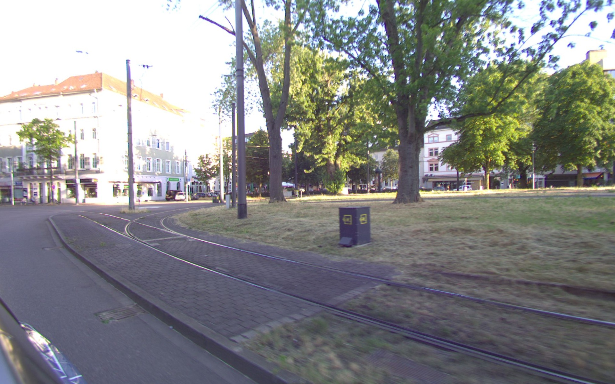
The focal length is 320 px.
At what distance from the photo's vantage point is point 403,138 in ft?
45.7

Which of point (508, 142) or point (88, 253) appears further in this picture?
point (508, 142)

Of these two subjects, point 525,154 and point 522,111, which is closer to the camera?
point 522,111

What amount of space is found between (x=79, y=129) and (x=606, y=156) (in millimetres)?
70748

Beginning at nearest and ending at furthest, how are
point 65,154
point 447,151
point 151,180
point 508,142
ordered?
1. point 508,142
2. point 447,151
3. point 65,154
4. point 151,180

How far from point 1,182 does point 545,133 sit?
81980mm

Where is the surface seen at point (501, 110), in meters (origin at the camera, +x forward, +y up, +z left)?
(12.97, 3.18, -8.05)

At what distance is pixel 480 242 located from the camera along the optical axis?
660cm

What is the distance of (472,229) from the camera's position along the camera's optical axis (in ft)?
25.0

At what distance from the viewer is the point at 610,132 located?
116ft

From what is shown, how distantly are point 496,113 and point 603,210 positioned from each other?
5653 mm

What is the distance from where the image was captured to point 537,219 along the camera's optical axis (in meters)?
8.99

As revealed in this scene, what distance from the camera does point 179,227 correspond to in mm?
13786

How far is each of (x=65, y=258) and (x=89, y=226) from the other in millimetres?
8187

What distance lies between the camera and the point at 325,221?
34.9 feet

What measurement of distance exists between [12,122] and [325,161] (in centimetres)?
5365

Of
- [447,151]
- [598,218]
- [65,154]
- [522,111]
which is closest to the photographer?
[598,218]

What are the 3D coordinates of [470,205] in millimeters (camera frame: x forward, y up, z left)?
(12674, -566, -6643)

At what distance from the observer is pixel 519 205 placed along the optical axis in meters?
12.0

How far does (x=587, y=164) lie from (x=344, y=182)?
2680cm

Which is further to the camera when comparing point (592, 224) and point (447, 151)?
point (447, 151)

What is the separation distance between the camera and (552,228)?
7.22 meters

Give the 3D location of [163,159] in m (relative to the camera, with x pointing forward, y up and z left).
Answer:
(62.76, 6.06, 27.29)
